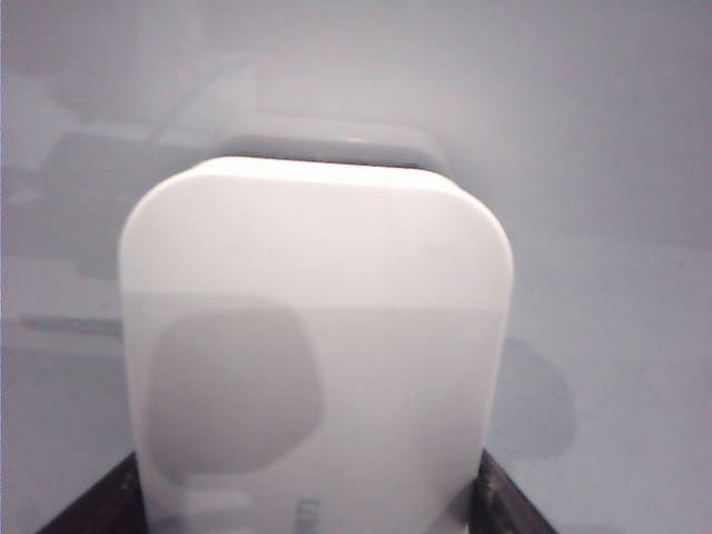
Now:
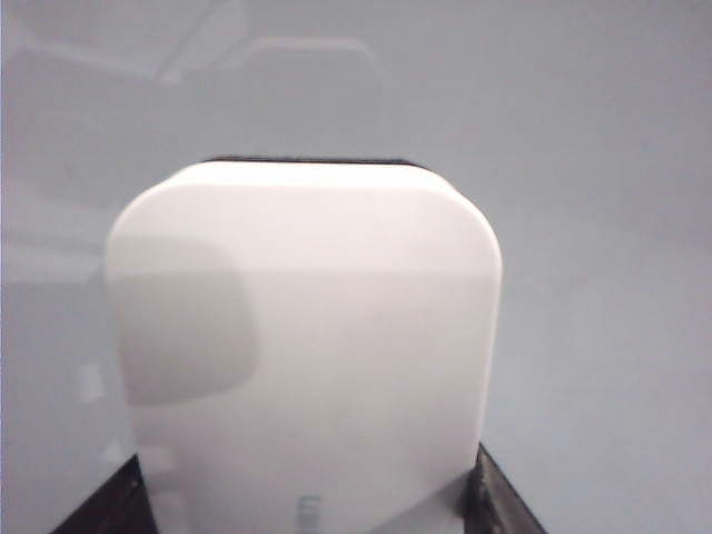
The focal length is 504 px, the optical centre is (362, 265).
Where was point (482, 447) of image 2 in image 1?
on the gripper
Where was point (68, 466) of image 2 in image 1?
out of view
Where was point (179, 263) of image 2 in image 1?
moved
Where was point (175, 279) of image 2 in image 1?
moved
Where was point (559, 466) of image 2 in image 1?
out of view
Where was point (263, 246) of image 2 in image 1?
moved
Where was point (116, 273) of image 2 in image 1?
moved
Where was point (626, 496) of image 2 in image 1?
out of view
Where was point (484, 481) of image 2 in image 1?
on the gripper
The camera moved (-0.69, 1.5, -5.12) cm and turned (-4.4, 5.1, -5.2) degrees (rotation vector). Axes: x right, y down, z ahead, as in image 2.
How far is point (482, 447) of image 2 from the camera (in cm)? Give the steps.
In image 1: it moves with the camera, so can't triangulate
Estimated depth ≈ 9.3 cm
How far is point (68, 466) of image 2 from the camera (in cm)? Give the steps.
In image 1: out of view, so can't triangulate
Estimated depth ≈ 18.6 cm
